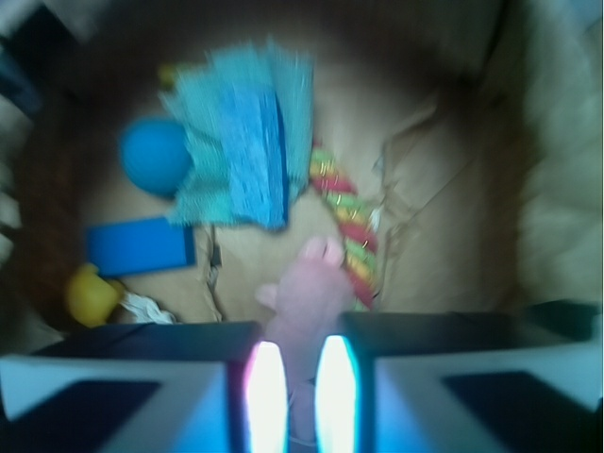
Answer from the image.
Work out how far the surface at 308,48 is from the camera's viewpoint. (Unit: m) 0.174
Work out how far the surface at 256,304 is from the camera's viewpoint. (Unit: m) 0.180
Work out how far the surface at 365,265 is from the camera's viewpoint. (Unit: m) 0.172
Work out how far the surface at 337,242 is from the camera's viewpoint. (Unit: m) 0.174
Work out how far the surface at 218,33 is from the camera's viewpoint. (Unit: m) 0.168
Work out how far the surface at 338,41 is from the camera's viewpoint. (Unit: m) 0.171
